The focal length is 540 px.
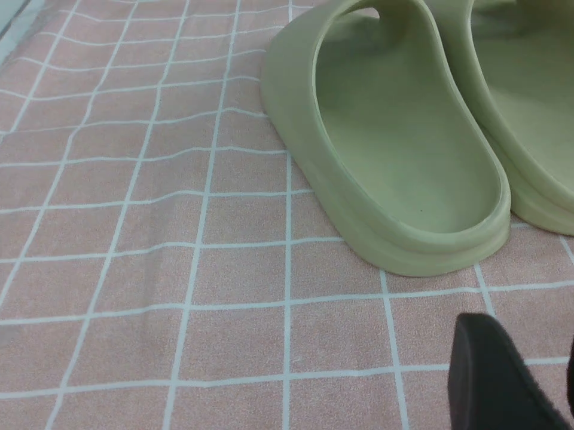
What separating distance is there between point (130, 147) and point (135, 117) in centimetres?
3.3

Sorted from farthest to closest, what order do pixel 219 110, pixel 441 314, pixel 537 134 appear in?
1. pixel 219 110
2. pixel 537 134
3. pixel 441 314

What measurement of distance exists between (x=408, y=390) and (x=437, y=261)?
6.4 cm

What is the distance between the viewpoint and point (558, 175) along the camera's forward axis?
275 mm

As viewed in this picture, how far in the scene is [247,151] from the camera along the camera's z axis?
1.116 feet

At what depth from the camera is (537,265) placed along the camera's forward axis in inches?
10.20

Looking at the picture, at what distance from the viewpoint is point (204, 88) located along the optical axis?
0.40 m

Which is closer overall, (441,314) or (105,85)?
(441,314)

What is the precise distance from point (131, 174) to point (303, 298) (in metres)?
0.14

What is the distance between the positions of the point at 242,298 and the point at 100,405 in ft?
0.25

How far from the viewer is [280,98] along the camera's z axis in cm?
33.0

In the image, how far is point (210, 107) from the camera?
0.38 meters

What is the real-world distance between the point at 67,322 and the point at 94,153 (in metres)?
0.13

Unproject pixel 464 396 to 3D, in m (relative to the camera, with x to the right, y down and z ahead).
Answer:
(0.032, 0.033, 0.096)

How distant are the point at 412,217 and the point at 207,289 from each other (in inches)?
4.31

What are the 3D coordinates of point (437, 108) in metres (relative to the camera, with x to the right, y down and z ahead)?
(0.086, -0.060, 0.303)

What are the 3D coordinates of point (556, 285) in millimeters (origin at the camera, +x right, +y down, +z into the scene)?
(128, 33, 250)

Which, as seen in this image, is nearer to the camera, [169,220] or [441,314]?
[441,314]

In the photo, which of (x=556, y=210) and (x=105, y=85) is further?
(x=105, y=85)

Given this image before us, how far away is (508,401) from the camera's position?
83mm

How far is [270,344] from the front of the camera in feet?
0.80

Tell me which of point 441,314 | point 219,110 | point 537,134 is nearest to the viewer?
point 441,314

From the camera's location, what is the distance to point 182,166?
33.6cm
